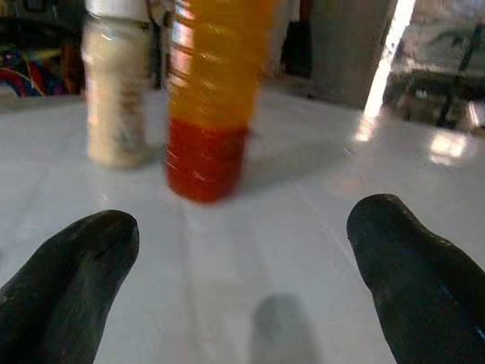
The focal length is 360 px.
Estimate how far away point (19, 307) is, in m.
0.060
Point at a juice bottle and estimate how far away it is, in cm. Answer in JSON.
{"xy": [210, 95], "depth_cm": 22.5}
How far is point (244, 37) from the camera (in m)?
0.211
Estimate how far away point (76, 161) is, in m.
0.358
